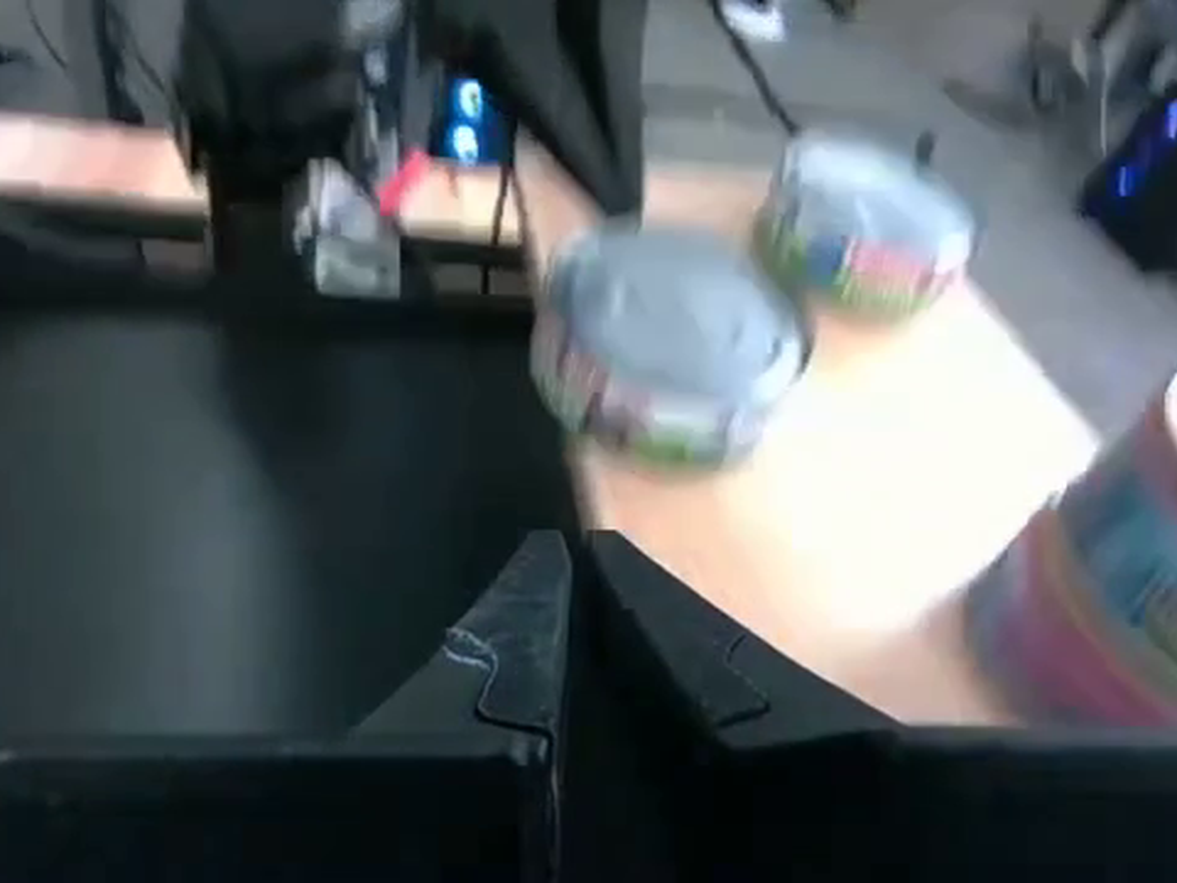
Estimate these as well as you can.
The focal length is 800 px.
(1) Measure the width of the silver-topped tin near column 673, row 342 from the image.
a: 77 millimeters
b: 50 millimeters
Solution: a
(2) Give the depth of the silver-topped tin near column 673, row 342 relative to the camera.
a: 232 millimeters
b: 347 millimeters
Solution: a
